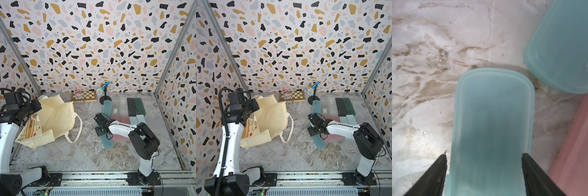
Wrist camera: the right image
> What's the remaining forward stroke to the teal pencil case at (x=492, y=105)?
~1.4 in
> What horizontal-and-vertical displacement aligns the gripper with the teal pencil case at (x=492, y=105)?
0.3 in right and 1.2 in up
